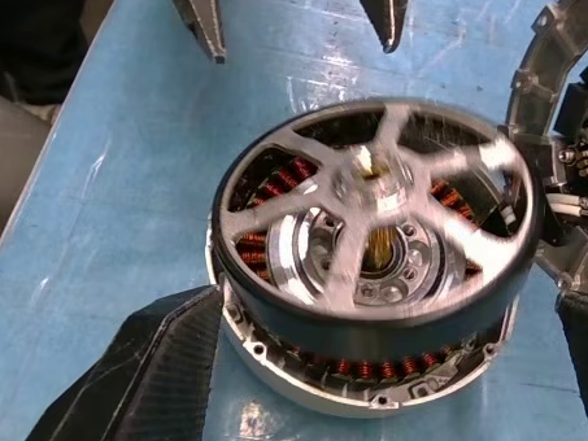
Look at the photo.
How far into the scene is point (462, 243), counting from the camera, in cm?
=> 9.7 cm.
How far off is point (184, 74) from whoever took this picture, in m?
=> 0.205 m.
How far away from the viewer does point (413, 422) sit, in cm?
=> 14.7 cm.
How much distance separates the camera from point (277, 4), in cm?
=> 23.4 cm.
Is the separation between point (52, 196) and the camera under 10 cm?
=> No.
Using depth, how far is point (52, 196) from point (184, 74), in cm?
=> 6.9 cm.
